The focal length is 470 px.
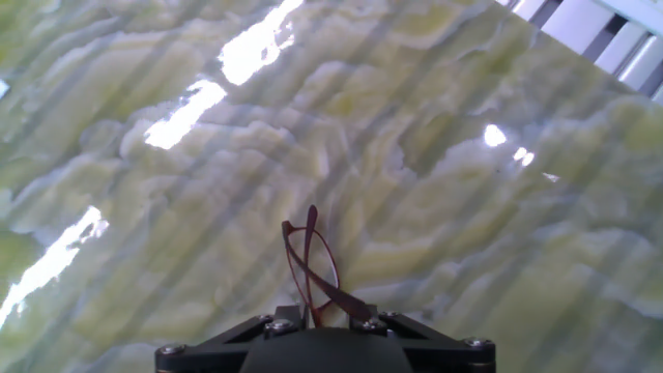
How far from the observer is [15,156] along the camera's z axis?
0.341 meters

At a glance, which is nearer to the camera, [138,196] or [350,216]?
[350,216]

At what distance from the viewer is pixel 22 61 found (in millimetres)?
355

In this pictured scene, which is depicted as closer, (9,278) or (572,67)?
(572,67)

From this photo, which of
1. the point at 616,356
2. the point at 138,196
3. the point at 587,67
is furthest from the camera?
the point at 138,196

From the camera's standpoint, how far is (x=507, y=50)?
0.306 m

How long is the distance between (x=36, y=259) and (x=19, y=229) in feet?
0.087

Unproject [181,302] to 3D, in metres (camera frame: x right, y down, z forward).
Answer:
(-0.099, 0.077, 0.304)

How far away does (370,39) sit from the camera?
0.321 meters

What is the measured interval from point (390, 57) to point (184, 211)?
6.81 inches

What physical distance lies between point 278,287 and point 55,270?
15.6 cm

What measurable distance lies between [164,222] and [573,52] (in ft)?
0.949

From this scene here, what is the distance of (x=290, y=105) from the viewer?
0.319m

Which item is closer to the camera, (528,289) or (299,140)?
(528,289)

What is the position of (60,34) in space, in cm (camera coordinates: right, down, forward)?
(-20.7, -11.1, 35.5)

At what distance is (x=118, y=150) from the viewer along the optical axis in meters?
0.331

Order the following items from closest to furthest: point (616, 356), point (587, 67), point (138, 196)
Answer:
point (616, 356) → point (587, 67) → point (138, 196)

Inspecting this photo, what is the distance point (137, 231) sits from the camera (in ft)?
1.042

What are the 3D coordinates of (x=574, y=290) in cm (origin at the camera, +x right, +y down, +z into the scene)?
(13.9, 6.3, 27.2)

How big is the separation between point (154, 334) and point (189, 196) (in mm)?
91

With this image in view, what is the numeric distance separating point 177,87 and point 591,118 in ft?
0.902

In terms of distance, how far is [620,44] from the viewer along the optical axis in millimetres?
298

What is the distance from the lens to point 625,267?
271 millimetres
